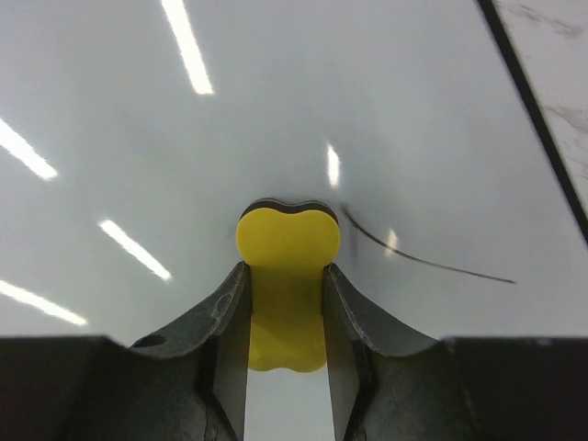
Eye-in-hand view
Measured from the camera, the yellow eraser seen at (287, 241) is 13.3 centimeters away.
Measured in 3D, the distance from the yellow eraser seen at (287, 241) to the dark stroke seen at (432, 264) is 6.7 centimeters.
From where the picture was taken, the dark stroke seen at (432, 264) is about 15.5 centimeters away.
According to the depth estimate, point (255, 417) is 17.6 centimeters from the camera.
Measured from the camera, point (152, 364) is 4.4 centimeters away.
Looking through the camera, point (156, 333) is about 7.7 centimeters away.
